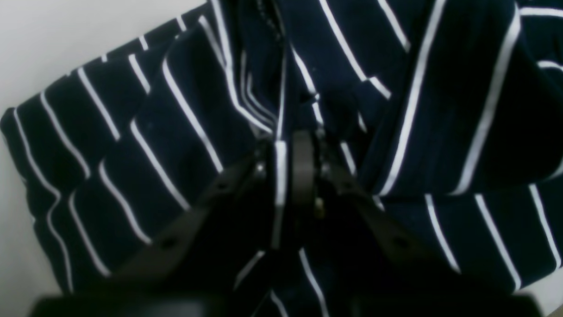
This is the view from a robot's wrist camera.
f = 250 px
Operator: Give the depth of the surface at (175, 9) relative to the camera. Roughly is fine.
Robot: around 15 cm
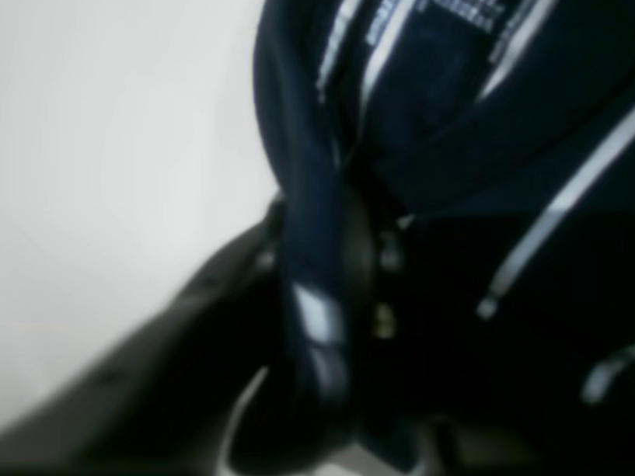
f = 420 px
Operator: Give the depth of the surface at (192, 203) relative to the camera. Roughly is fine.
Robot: around 12 cm
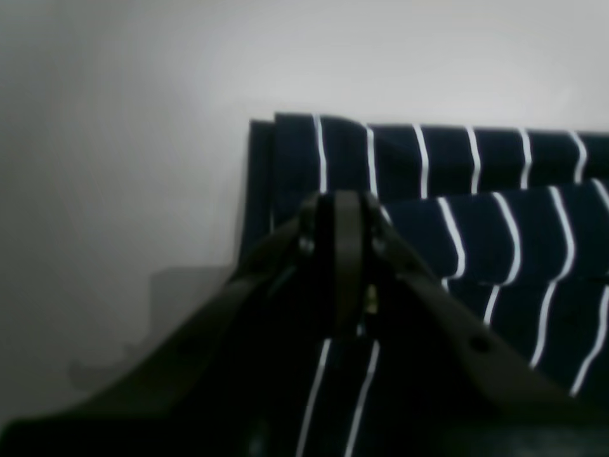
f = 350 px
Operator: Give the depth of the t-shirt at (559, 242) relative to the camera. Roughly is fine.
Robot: around 16 cm
